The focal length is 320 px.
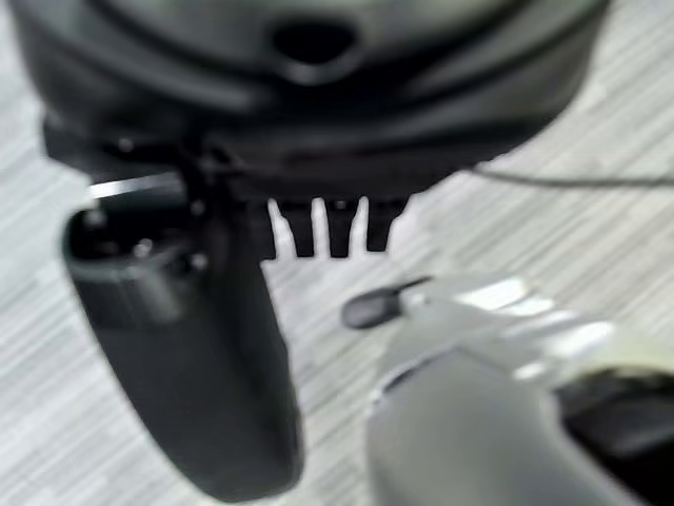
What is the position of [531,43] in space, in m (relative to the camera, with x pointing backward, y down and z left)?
(-0.039, -0.026, -0.024)

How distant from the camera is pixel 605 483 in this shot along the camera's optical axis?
0.10 m

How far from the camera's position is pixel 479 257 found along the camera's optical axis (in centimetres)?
62.0

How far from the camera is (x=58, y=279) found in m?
0.59

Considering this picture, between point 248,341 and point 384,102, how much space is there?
0.187 feet

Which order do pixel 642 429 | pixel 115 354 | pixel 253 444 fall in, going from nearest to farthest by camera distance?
pixel 115 354, pixel 253 444, pixel 642 429

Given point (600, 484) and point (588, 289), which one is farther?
point (588, 289)

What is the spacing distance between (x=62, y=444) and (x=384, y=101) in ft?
2.74

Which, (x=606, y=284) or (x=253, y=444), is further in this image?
(x=606, y=284)

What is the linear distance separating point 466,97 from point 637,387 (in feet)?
0.50

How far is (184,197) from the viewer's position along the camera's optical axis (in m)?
0.06

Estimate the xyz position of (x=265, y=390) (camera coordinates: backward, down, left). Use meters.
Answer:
(-0.082, 0.033, 0.018)

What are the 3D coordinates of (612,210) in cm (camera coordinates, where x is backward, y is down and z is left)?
(-62.5, -10.1, -53.6)

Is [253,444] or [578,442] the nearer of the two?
[253,444]

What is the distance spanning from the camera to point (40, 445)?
1.952ft

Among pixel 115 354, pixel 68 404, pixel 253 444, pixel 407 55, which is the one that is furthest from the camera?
pixel 68 404

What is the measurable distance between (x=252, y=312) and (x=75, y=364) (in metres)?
0.71

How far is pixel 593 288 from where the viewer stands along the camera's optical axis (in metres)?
0.62

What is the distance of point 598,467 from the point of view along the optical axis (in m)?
0.11

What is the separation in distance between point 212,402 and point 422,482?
12.5cm

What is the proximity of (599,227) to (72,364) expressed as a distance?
1030 mm

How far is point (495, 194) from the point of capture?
0.62m

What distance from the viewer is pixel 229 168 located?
61 mm
